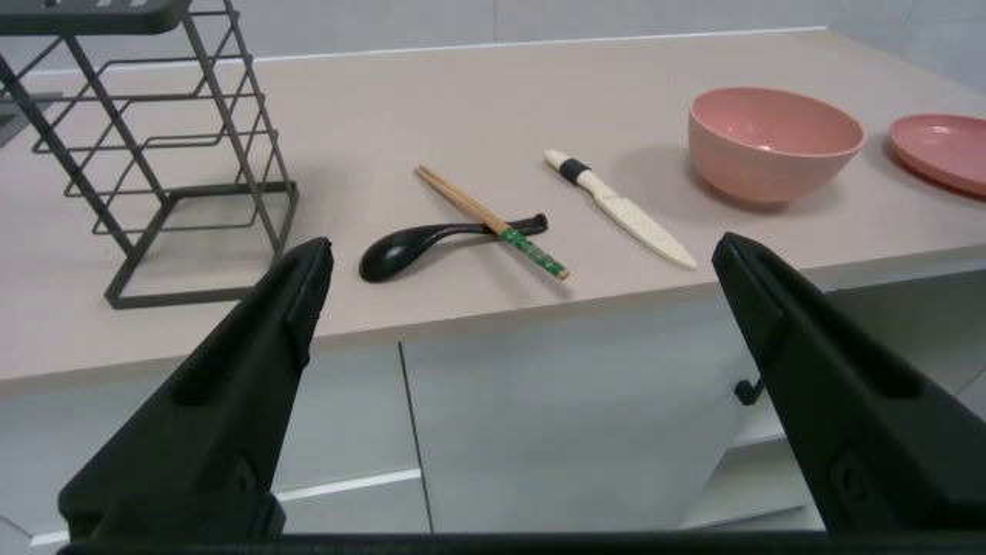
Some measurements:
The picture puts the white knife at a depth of 45.0 centimetres.
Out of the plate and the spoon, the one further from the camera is the plate.
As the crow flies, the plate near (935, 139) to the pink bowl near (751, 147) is 34.7 centimetres.
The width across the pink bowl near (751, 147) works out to 14.3 centimetres.
